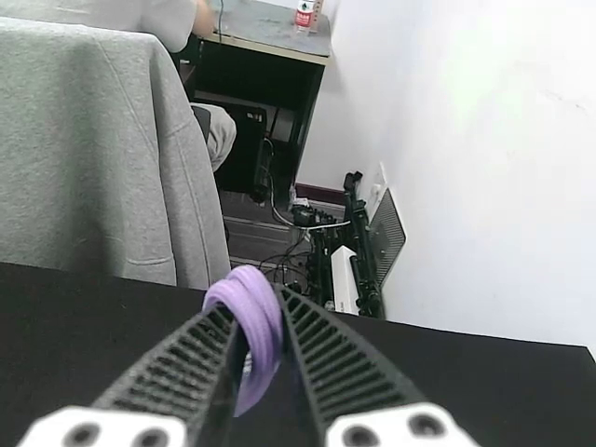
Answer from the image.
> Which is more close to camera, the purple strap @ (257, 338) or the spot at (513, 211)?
purple strap @ (257, 338)
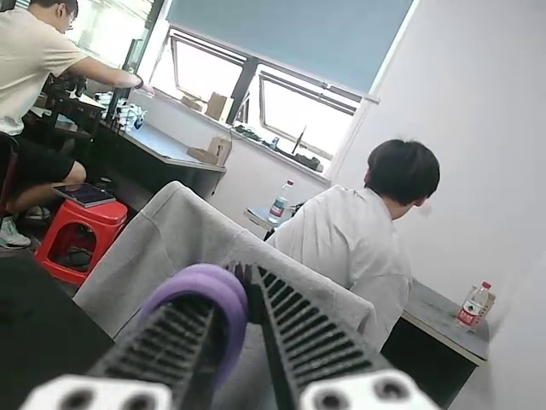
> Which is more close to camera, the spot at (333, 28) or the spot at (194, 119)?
spot at (333, 28)
